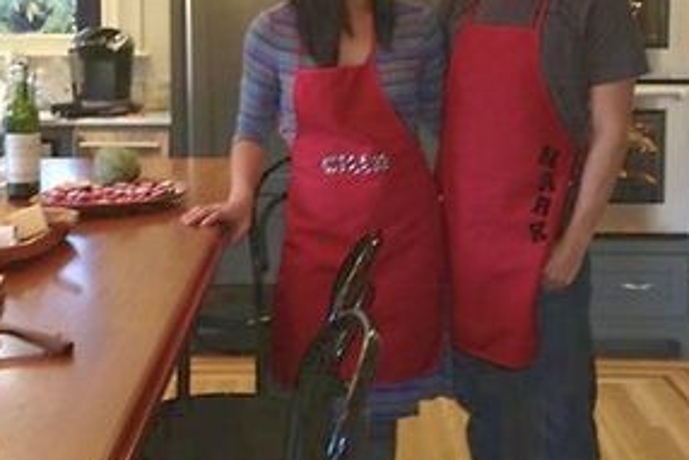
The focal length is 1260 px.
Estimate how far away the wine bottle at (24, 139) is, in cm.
238.1
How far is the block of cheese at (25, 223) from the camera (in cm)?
190.3
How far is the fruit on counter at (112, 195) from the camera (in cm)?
232.4
